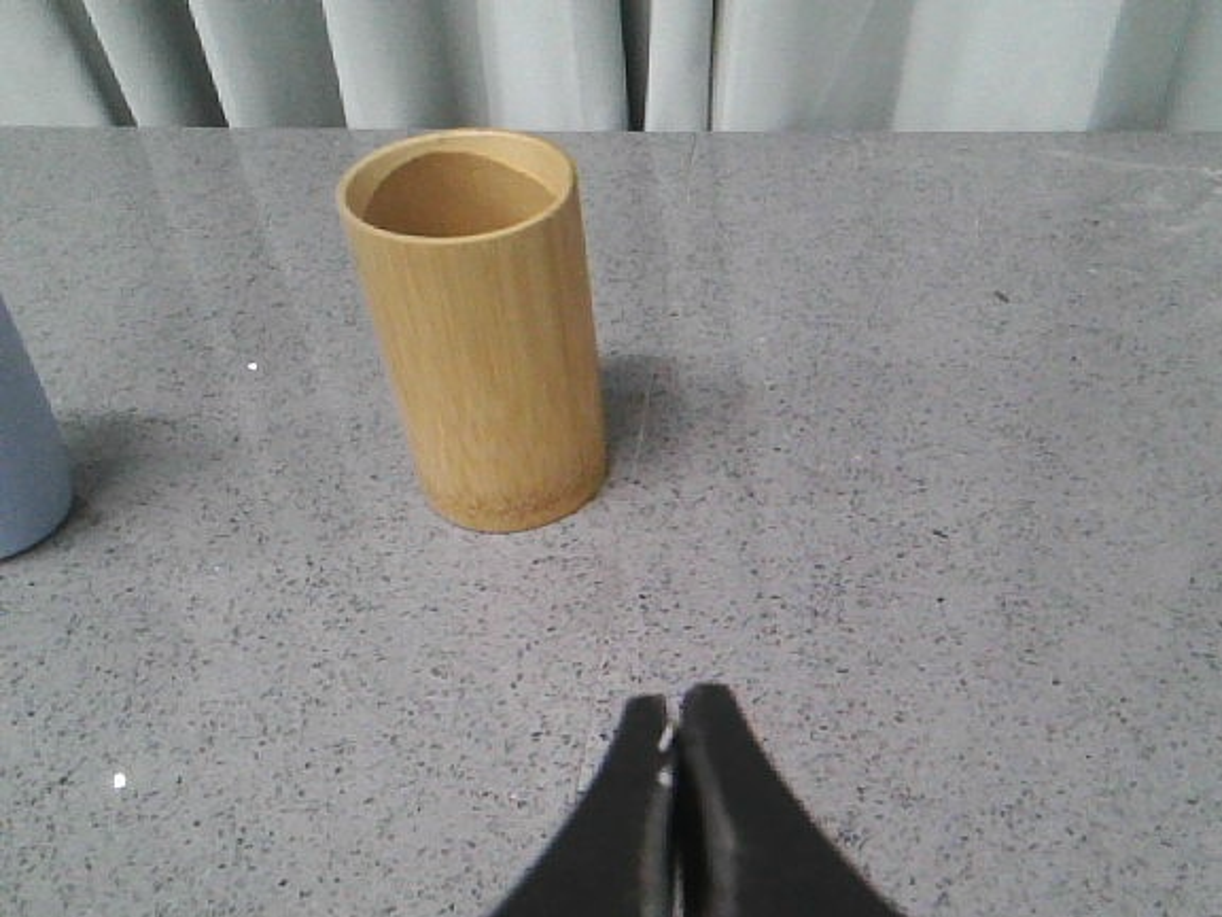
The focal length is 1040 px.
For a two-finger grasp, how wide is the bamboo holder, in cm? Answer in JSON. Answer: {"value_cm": 7.2}
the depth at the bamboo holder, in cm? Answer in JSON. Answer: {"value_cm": 32.1}
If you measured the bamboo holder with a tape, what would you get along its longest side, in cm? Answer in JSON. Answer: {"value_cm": 14.8}
